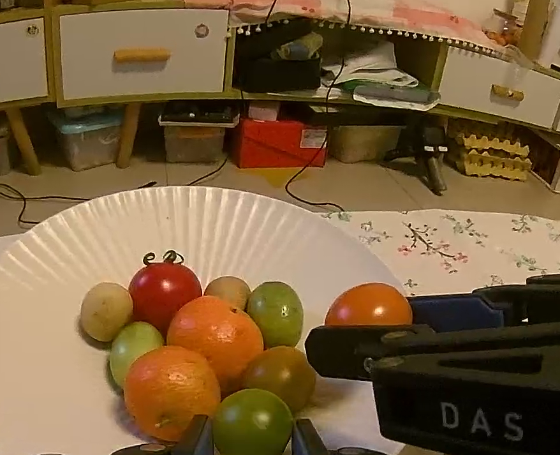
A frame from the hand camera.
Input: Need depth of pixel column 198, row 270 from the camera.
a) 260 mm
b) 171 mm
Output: a
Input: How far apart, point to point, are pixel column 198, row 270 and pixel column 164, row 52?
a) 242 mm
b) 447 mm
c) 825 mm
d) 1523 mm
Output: c
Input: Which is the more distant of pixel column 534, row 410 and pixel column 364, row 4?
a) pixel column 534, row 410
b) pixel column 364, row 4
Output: b
